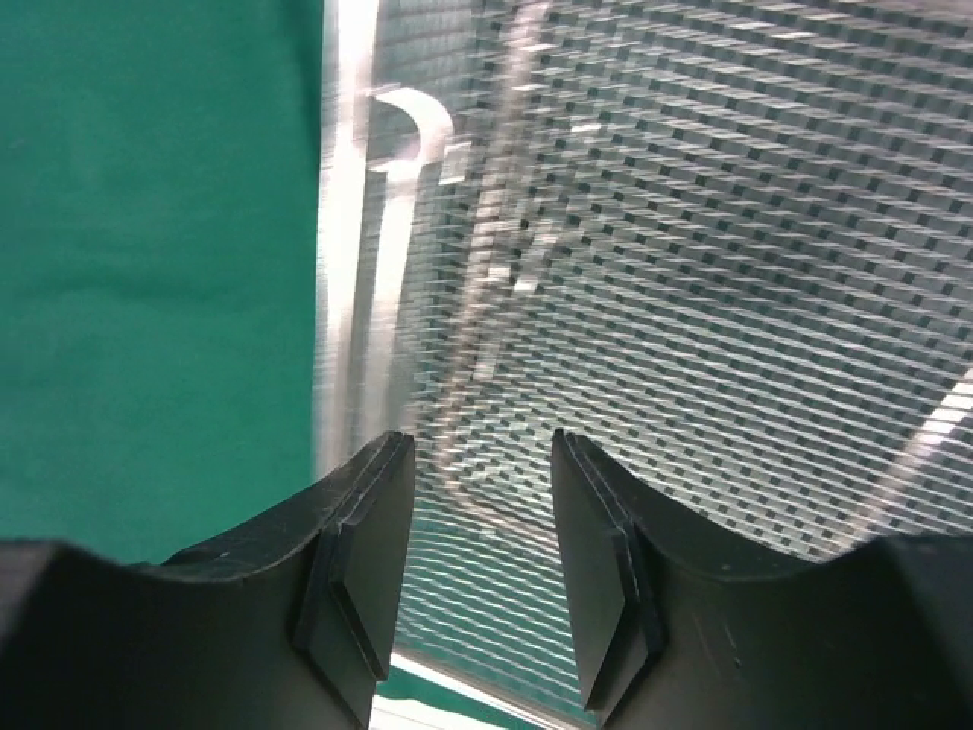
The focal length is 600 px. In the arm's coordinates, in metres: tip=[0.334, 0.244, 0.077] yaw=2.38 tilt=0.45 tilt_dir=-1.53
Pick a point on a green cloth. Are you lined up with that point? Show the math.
Green cloth: pixel (160, 136)
Where the gripper would land: (539, 318)
Gap right in the picture ≈ -0.142 m
Gap up in the picture ≈ 0.050 m
Picture right, in the arm's axes = (cos(yaw), sin(yaw)) = (cos(2.38), sin(2.38)) = (-0.724, 0.690)
Picture up, in the arm's axes = (-sin(yaw), cos(yaw)) = (-0.690, -0.724)
Move = gap right * picture right + gap up * picture up = -0.142 * (-0.724, 0.690) + 0.050 * (-0.690, -0.724) = (0.068, -0.134) m
New position = tip + move = (0.334, 0.244) + (0.068, -0.134) = (0.402, 0.110) m
Length of the move = sqrt(0.068^2 + (-0.134)^2) = 0.150 m
Lined up (within 0.02 m)? 0.150 >= 0.02, so no
